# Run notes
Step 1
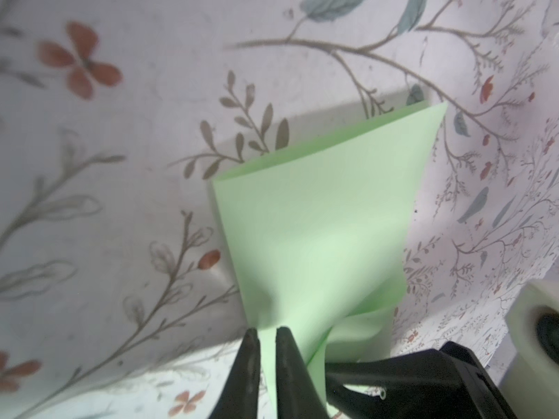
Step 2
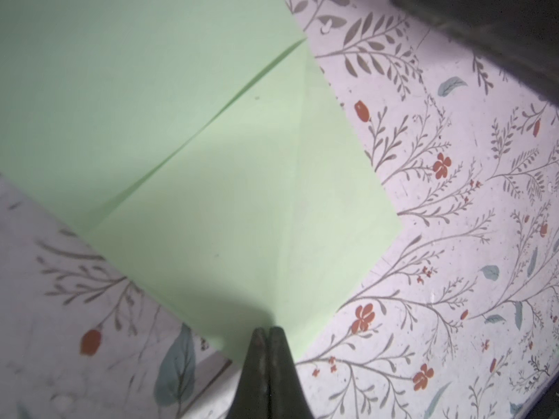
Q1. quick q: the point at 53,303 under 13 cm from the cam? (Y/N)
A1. Y

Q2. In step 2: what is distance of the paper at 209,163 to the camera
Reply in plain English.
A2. It's roughly 8.0 cm from the lens.

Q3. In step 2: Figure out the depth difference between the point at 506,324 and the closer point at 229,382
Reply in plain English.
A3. The point at 506,324 is 9.8 cm farther back.

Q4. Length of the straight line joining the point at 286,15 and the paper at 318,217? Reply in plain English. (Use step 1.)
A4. It's about 6.2 cm.

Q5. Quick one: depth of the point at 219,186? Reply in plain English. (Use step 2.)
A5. 8.2 cm.

